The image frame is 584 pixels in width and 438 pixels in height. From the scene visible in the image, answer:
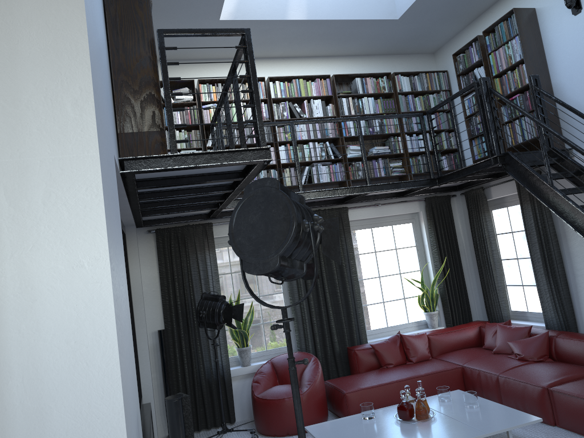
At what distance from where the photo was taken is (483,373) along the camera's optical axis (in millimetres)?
5345

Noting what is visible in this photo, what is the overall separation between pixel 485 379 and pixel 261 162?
3.67 metres

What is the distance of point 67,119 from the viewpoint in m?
1.61

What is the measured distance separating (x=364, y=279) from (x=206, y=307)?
241cm

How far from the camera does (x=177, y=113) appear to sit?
6.13 metres

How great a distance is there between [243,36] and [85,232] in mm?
2237

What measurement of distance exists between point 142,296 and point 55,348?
437 cm

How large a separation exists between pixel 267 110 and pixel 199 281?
90.5 inches

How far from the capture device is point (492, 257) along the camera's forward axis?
659 centimetres

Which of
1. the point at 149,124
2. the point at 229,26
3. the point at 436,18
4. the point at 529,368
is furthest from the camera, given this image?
the point at 436,18

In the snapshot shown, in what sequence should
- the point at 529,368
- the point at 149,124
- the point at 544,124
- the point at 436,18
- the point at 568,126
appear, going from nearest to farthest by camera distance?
the point at 149,124
the point at 544,124
the point at 529,368
the point at 568,126
the point at 436,18

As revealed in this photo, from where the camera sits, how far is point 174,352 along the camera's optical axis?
5.83 meters

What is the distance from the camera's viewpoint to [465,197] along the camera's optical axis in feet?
23.0

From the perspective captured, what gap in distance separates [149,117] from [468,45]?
471 centimetres

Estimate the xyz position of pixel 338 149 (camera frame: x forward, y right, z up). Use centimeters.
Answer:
(671, 62, 65)

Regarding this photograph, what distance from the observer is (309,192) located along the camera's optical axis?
5.70m

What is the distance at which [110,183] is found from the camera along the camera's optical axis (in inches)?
81.2

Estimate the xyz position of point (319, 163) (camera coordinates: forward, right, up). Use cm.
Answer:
(651, 35, 46)

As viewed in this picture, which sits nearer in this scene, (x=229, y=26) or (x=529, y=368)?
(x=529, y=368)

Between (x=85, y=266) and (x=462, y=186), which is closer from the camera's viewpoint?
(x=85, y=266)

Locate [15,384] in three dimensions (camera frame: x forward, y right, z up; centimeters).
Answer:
(146, -80, -54)

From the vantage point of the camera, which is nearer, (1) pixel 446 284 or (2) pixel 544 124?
(2) pixel 544 124

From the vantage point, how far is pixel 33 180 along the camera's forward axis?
1.56 meters
